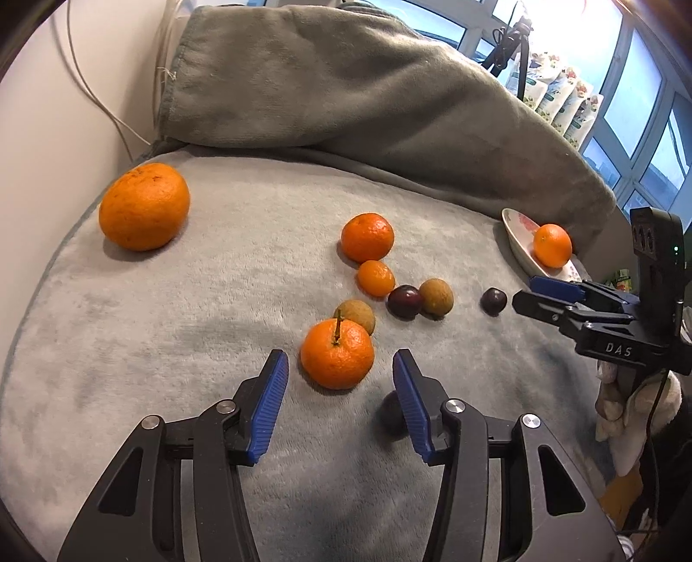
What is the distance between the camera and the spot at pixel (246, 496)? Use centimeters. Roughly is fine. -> 8 cm.
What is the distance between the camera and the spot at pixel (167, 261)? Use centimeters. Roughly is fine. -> 16 cm.
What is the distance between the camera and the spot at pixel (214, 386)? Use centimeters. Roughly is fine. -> 11 cm.
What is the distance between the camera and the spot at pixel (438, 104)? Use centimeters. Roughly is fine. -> 24 cm.
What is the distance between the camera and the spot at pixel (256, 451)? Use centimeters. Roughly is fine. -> 6 cm.
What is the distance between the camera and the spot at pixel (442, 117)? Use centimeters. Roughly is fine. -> 26 cm.
